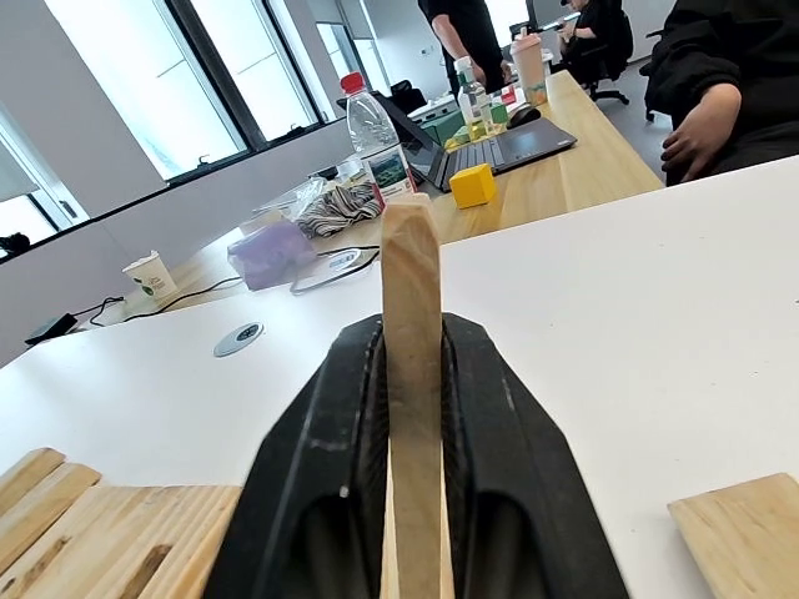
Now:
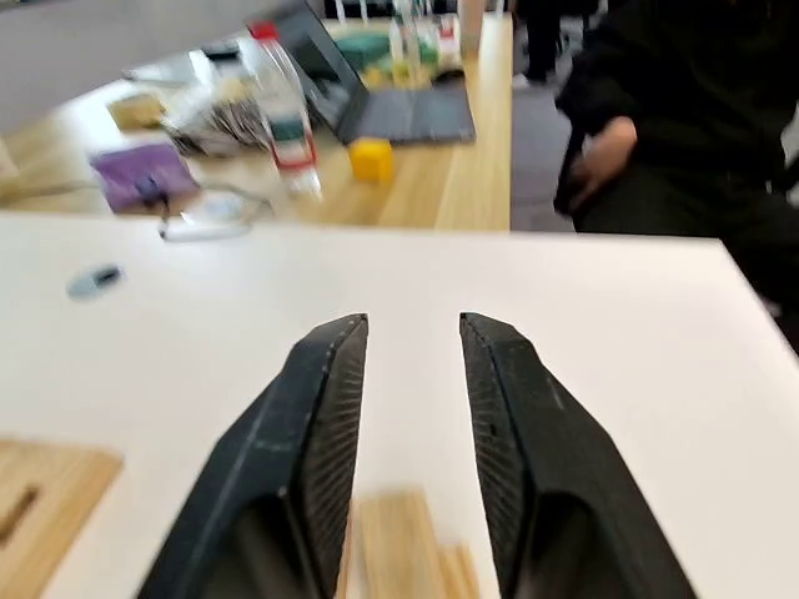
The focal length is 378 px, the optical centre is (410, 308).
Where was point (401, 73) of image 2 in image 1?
[477, 133]
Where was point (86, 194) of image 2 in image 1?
[230, 286]
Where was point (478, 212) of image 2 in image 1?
[614, 187]
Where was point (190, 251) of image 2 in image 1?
[316, 296]
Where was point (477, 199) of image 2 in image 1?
[606, 179]
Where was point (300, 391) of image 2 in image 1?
on the gripper
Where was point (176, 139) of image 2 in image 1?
[296, 225]
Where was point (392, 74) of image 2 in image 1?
[469, 137]
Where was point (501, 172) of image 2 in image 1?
[624, 153]
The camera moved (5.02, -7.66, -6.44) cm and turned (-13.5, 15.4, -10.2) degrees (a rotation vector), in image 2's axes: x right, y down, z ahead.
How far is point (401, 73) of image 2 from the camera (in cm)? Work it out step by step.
In image 1: (477, 133)
Lens distortion: small
Corrected for the turn = (477, 133) rotated by (13.5, -15.4, 10.2) degrees = (419, 24)
Parallax in y = 24 - 73 = -49 px
Pixels from centre = 24 - 308 = -284 px
Depth = (focal length × move down - pixels from centre × move ahead) / parallax = (378 × (-7.66) - (-284) × (-6.44)) / (-49) = (-2895.48 - 1828.96) / (-49) = -4724.44 / (-49) = 96.4 cm
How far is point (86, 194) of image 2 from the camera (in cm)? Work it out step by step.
In image 1: (230, 286)
Lens distortion: small
Corrected for the turn = (230, 286) rotated by (13.5, -15.4, 10.2) degrees = (84, 128)
Parallax in y = 128 - 194 = -66 px
Pixels from centre = 128 - 308 = -180 px
Depth = (focal length × move down - pixels from centre × move ahead) / parallax = (378 × (-7.66) - (-180) × (-6.44)) / (-66) = (-2895.48 - 1159.2) / (-66) = -4054.68 / (-66) = 61.4 cm
